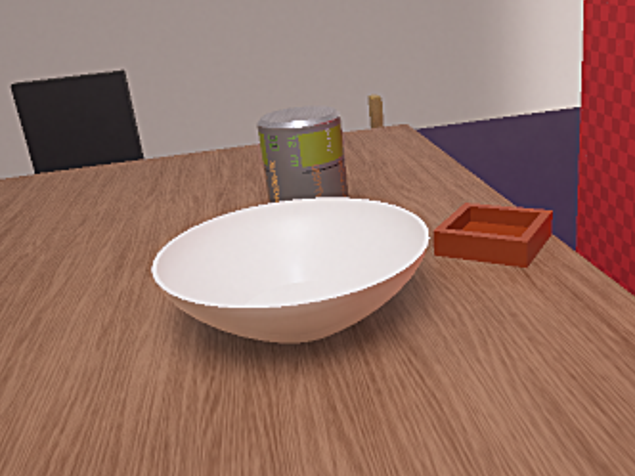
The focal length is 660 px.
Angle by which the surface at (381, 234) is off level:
51 deg
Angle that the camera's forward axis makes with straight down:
69 deg
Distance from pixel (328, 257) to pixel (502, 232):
151 millimetres
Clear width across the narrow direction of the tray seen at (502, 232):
55 millimetres
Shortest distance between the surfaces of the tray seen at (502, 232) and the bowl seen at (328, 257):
51 millimetres
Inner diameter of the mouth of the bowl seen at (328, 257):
179 millimetres
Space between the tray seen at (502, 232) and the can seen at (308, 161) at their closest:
96 millimetres
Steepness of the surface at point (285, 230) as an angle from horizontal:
50 deg
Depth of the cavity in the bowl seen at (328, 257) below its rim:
50 millimetres
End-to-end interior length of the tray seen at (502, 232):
62 millimetres
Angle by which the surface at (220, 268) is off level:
43 deg
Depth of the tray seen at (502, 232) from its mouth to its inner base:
14 millimetres
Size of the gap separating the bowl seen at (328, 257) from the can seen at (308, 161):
40 millimetres
